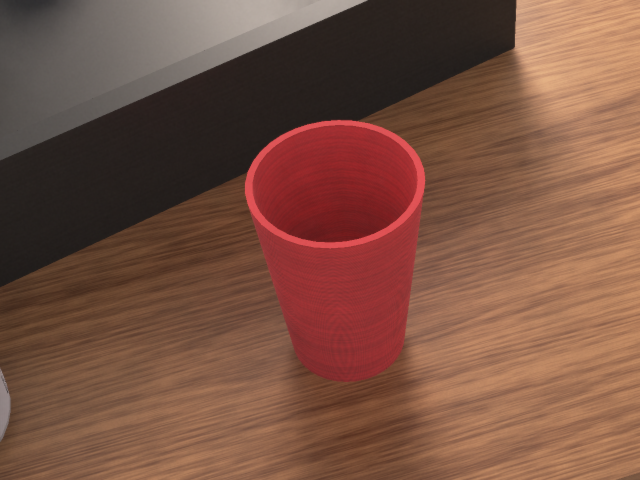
how far away is the point at (39, 164) from the cup at (340, 203) -> A string stretched from the cup at (340, 203) to the point at (39, 164) would measure 14 cm.
Along the viewing direction, how far away is the cup at (340, 203)? -> The distance from the camera to the cup at (340, 203) comes out to 62 cm.
Tell me how far into the scene the point at (86, 30) sits, measured from the camera. -> From where the picture was taken, the point at (86, 30) is about 81 cm away.
Depth estimate for the point at (167, 173), please. -> From where the picture was taken, the point at (167, 173) is about 69 cm away.
how about the point at (456, 189), is it farther than 100 cm from the camera
Write 1 for yes and 0 for no. -> 0
